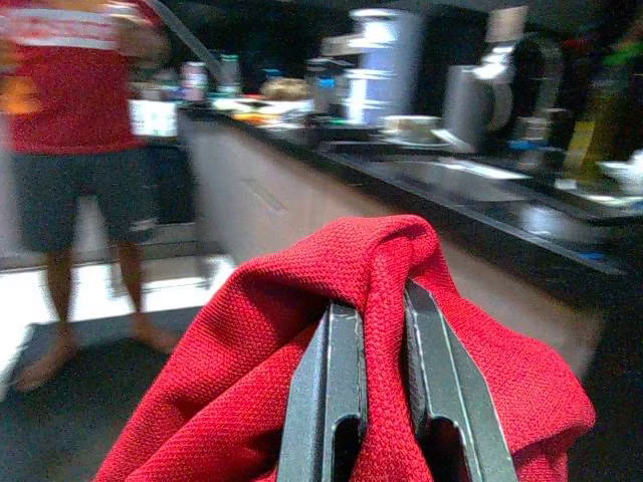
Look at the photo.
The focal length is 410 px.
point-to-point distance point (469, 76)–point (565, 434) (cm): 108.9
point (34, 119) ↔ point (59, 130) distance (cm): 5.8
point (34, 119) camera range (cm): 101.9
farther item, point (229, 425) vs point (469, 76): point (469, 76)
